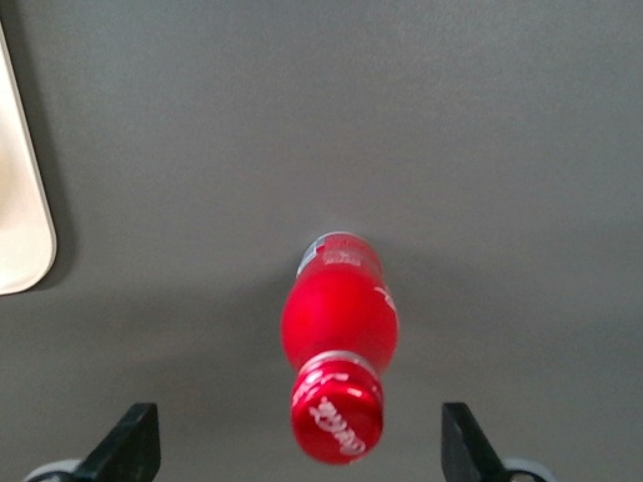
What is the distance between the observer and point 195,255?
0.315 metres

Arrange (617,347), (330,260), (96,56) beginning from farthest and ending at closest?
(617,347), (96,56), (330,260)

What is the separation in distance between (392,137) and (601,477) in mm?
284

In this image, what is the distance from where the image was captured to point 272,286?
317 millimetres

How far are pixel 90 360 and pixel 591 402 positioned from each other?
1.137ft

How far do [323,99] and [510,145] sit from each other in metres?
0.120

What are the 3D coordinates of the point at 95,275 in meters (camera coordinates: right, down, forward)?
(-0.149, 0.023, 0.318)

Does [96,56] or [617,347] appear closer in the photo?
[96,56]

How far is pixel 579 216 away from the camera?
307 millimetres

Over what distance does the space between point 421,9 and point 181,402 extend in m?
0.299

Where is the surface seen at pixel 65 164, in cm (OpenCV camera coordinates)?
(-16.3, -4.9, 30.6)

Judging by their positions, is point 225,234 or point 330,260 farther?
point 225,234

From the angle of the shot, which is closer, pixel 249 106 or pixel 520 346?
pixel 249 106

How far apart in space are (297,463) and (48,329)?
0.196 m

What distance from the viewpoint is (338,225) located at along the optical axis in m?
0.310

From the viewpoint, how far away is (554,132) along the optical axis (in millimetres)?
298

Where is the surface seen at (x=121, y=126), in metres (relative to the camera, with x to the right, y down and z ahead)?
(-0.125, -0.071, 0.301)

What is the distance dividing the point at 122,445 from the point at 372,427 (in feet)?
0.214

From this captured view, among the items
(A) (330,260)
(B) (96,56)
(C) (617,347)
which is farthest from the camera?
(C) (617,347)

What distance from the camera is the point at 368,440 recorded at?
0.436 ft

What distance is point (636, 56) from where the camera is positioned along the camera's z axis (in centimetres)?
29.0

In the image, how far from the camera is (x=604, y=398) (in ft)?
1.075

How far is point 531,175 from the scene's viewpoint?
303mm
